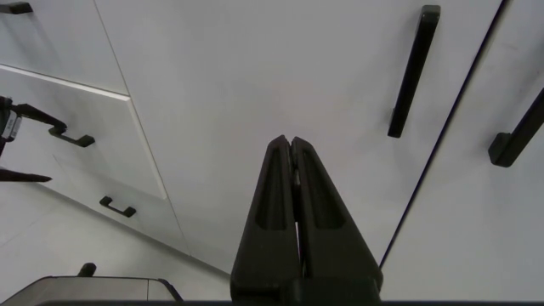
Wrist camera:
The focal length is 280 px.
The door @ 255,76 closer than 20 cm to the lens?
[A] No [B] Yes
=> A
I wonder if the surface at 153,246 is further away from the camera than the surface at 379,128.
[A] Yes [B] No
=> A
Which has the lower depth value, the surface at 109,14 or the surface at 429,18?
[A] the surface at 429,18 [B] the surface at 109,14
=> A
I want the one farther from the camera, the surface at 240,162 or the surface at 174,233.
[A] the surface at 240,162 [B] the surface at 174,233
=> B
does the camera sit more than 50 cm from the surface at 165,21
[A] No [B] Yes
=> A
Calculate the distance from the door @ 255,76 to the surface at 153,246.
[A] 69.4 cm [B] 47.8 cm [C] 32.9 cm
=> A
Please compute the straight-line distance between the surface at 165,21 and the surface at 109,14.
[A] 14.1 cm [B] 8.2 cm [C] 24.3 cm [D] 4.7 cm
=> B
